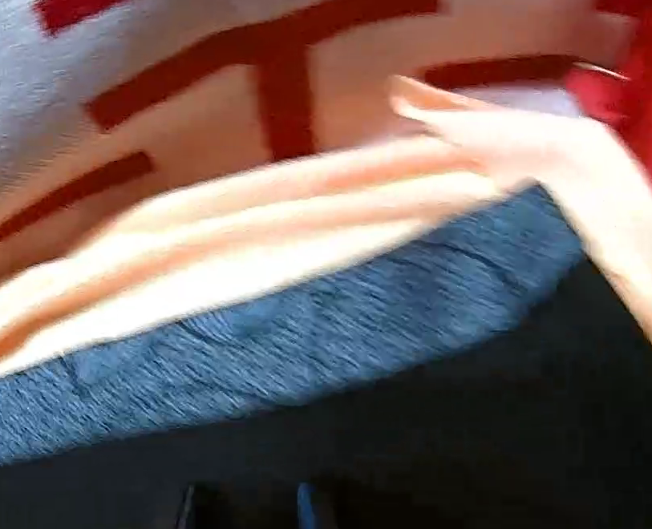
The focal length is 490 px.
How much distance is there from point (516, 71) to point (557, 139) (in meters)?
0.035

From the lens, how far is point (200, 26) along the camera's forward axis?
0.387 ft

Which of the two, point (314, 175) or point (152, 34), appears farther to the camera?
point (314, 175)

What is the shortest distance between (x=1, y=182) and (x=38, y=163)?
1.5cm

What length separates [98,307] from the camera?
16.1cm

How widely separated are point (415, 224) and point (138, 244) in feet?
0.306

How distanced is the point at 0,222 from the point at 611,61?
0.244 meters

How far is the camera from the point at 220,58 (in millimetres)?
130

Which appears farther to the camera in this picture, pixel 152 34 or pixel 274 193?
pixel 274 193

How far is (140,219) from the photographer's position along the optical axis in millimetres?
165

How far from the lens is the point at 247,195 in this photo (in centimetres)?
16.2

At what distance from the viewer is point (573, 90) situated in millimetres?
176

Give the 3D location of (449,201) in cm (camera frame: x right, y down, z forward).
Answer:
(4.1, -2.2, 16.0)

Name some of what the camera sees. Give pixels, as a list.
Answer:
- pants (620, 467)

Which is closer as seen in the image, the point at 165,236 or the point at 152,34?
the point at 152,34

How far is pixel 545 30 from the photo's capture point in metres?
0.154

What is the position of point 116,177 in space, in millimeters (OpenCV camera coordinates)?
(-69, -32, 155)

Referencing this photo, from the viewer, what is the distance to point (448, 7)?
0.139 m
